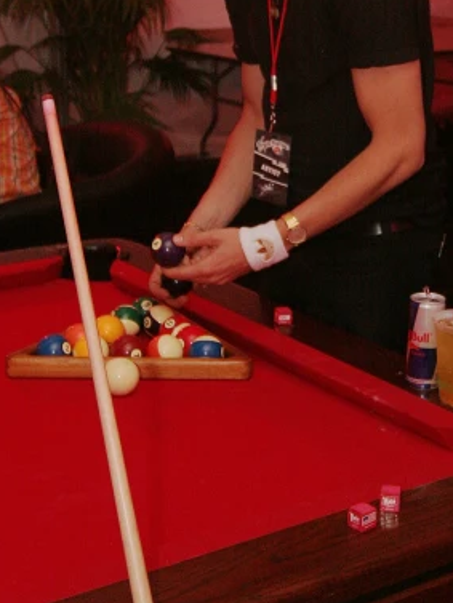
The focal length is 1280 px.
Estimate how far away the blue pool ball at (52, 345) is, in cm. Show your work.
Endpoints: (34, 349), (71, 349)
Real span ~ 5.1 cm
Span in pixels = 71 - 34 = 37 px
Depth = focal length * real span / span in pixels = 1280 * 5.1 / 37 = 176.4 cm
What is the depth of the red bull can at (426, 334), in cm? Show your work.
Endpoints: (428, 289), (420, 392)
Real span ~ 13.4 cm
Span in pixels = sqrt((428 - 420)**2 + (392 - 289)**2) = 103 px
Depth = focal length * real span / span in pixels = 1280 * 13.4 / 103 = 166.5 cm
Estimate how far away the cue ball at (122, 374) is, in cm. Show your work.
Endpoints: (122, 357), (122, 396)
Real span ~ 5.2 cm
Span in pixels = 396 - 357 = 39 px
Depth = focal length * real span / span in pixels = 1280 * 5.2 / 39 = 170.7 cm
